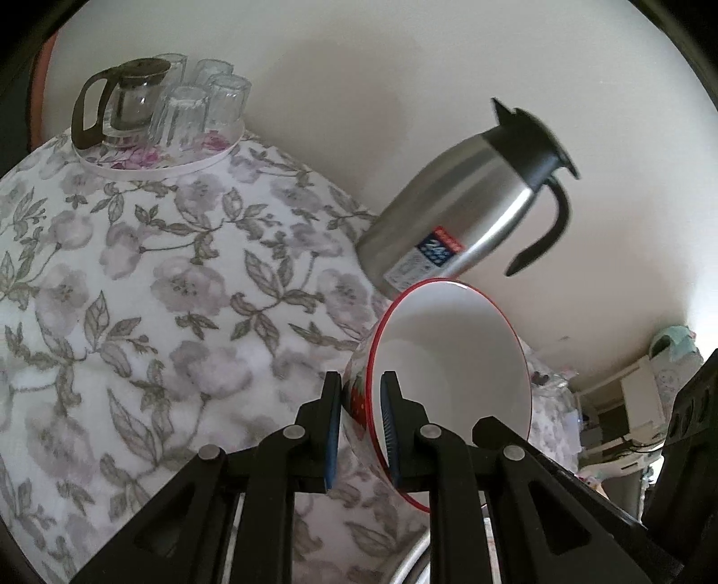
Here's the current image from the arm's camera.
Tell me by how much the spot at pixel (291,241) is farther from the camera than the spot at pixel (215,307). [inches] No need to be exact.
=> 3 inches
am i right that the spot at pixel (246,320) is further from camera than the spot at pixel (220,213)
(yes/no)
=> No
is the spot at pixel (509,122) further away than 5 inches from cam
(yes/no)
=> Yes
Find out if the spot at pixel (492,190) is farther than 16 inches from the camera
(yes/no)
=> No
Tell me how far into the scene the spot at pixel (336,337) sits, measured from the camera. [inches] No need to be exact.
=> 11 inches
